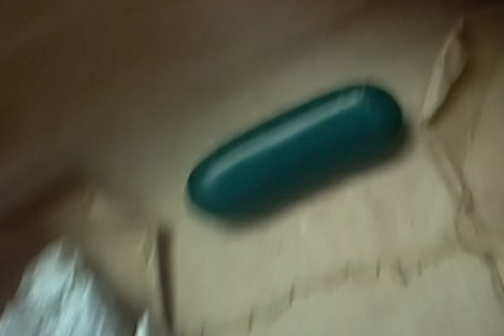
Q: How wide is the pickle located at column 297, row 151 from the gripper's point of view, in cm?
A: The physical width of the pickle located at column 297, row 151 comes out to 2.6 cm.
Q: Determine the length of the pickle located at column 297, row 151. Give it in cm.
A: Tip to tip, the pickle located at column 297, row 151 measures about 7.4 cm.
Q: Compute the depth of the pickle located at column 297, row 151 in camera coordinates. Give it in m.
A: The pickle located at column 297, row 151 sits 0.184 m from the camera.
